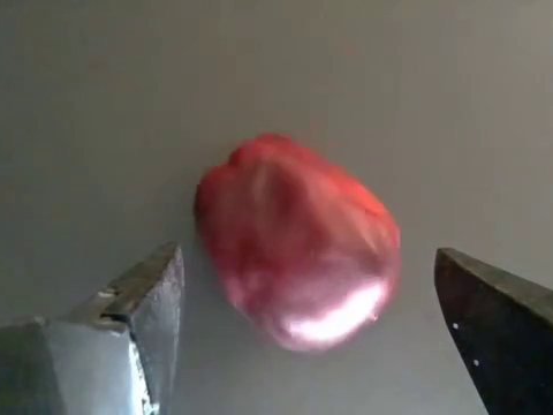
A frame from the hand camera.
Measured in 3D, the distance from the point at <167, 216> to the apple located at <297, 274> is 2.9 inches.
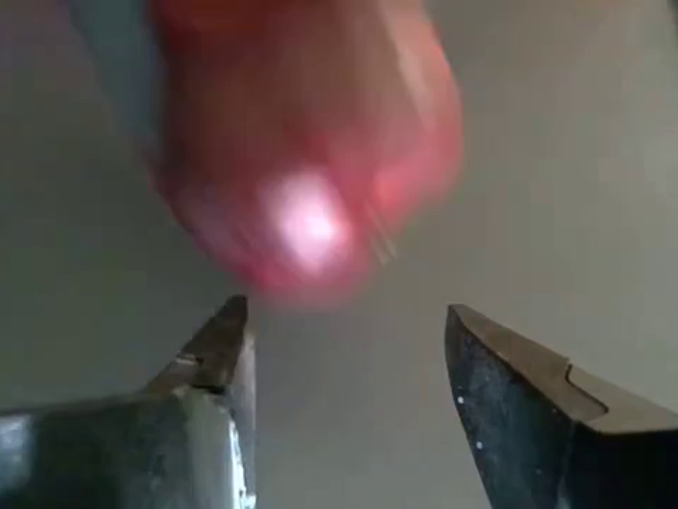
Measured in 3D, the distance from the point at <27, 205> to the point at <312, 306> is 4.6 inches.
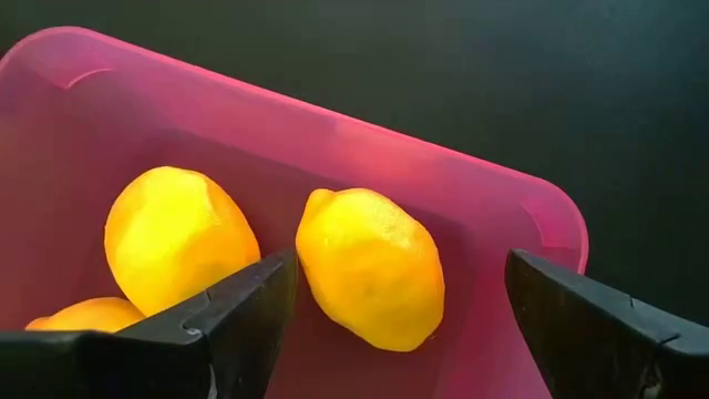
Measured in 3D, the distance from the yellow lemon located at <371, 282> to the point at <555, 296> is 2.3 inches.
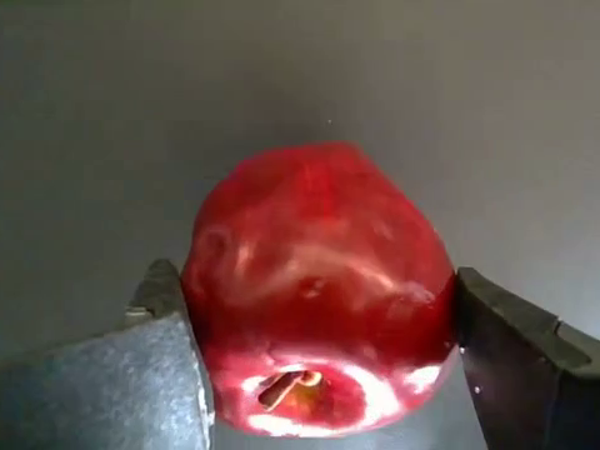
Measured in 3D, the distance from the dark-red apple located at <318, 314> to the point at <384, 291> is 0.6 inches.
